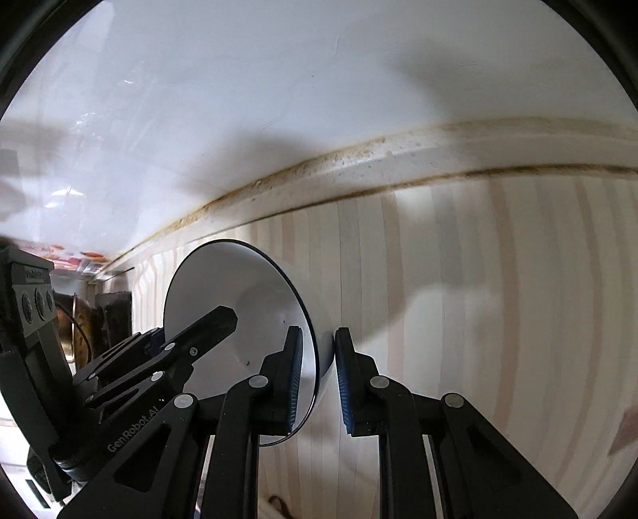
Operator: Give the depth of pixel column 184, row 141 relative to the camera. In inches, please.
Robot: 4.5
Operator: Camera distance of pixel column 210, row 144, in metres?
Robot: 0.124
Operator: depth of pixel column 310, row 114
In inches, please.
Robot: 4.2
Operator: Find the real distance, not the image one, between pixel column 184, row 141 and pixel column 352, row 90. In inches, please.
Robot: 3.9
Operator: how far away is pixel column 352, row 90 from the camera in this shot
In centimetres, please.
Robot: 8.9
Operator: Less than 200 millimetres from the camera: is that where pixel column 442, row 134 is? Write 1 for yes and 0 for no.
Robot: 1
